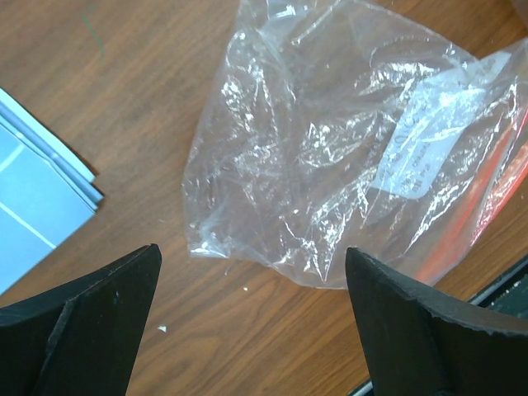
Query: Please say if the label at (444, 105) is on the left or right of the tool.
Result: right
Query: Tell me the along-axis distance from the gripper's tips to the label at (444, 105). (in centimeters) Just the number.
Result: 17.2
